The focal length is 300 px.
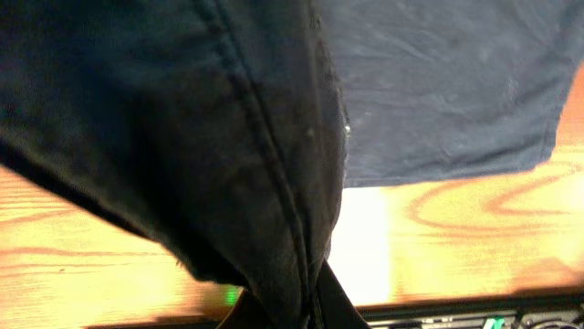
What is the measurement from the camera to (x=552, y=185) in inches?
12.95

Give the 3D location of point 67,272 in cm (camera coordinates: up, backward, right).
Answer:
(-13.5, -36.9, -28.5)

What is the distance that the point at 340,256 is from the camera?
36.8cm

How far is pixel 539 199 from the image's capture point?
337 mm

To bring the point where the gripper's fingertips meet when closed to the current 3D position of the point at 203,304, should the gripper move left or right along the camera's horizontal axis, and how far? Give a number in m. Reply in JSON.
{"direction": "left", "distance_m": 0.123}

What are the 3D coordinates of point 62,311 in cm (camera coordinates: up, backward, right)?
(-20.0, -40.1, -31.7)

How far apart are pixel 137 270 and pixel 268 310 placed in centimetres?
37.5

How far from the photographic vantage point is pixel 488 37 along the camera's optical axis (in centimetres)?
25.8

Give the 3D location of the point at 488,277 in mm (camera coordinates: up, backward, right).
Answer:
(-149, -391, 259)

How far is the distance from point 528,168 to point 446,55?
16.6 cm

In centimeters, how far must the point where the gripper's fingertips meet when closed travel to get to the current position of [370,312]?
37.7

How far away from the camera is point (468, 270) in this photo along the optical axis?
384 mm

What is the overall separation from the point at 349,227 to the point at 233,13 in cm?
25.2

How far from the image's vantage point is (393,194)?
32.9 centimetres

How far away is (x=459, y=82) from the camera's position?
0.904ft

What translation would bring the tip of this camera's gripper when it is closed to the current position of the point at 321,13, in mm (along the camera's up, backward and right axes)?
(161, -152, 24)

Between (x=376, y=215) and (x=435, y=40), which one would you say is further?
(x=376, y=215)

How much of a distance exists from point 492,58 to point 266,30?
20.4 cm

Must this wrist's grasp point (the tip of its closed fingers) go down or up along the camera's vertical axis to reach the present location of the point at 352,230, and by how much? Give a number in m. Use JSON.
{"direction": "down", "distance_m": 0.043}

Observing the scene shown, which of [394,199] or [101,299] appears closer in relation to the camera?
[394,199]

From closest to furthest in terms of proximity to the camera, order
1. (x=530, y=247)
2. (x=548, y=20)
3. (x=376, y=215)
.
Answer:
(x=548, y=20) < (x=376, y=215) < (x=530, y=247)

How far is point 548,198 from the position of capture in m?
0.34

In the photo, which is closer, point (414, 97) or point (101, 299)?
point (414, 97)

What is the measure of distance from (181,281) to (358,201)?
9.74 inches

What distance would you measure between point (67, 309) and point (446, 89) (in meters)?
0.54

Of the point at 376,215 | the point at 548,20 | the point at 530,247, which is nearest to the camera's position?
the point at 548,20

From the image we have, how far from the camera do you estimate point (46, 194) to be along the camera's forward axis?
0.32m
